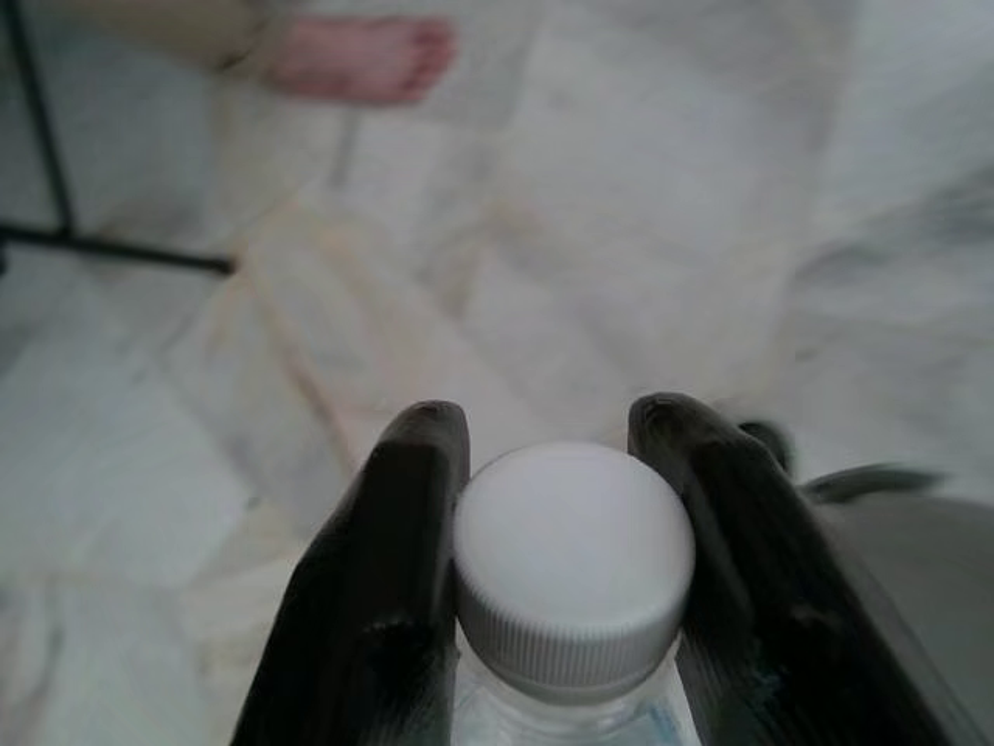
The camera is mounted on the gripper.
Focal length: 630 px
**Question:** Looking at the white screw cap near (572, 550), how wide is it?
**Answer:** About 2.5cm.

